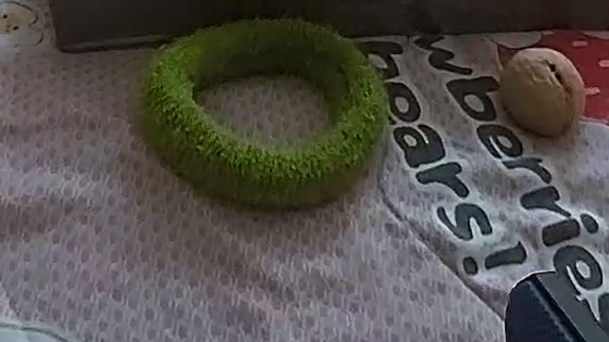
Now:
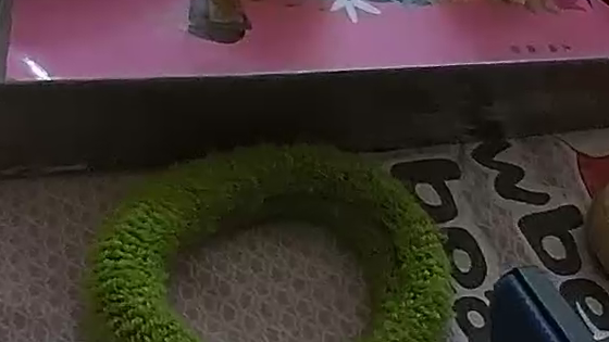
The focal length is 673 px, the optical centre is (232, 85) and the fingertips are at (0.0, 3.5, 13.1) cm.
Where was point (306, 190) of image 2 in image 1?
[287, 44]
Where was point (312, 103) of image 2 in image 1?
[296, 1]
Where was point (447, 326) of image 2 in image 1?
[386, 137]
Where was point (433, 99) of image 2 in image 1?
out of view
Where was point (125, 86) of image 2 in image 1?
out of view
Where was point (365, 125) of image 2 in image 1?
[334, 18]
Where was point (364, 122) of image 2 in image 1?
[333, 16]
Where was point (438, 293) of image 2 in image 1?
[375, 106]
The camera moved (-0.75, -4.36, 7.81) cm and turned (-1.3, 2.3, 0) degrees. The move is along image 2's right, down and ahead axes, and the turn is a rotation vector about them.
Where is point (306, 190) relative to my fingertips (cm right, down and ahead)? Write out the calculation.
Match in image 1: (287, 44)
Lens distortion: small
With the camera's turn undone = (287, 44) rotated by (1.3, -2.3, 0) degrees = (260, 29)
Disparity in y = 29 - 190 = -161 px
Pixels from centre = 29 - 85 = -56 px
Depth = (focal length * move down - pixels from centre * move ahead) / disparity = (673 * (-4.36) - (-56) * 7.81) / (-161) = (-2934.28 - (-437.36)) / (-161) = -2496.92 / (-161) = 15.5 cm
Right of the camera = (x - centre x) * depth / focal length = (306 - 232) * 15.5 / 673 = 1.7 cm
Down from the camera = (y - centre y) * depth / focal length = (190 - 85) * 15.5 / 673 = 2.4 cm
Offset = (right, down, depth) - fingertips = (1.7, 2.4, 15.5) - (0.0, 3.5, 13.1) = (1.7, -1.1, 2.4) cm
Between the fingers? no
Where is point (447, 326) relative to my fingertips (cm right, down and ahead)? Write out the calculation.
Match in image 1: (386, 137)
Lens distortion: too large to triangulate
Estimated depth ≈ 13.4 cm
Right of the camera ≈ 4.7 cm
Down from the camera ≈ 5.2 cm
Offset = (right, down, depth) - fingertips = (4.7, 5.2, 13.4) - (0.0, 3.5, 13.1) = (4.7, 1.7, 0.3) cm
Between the fingers? maybe
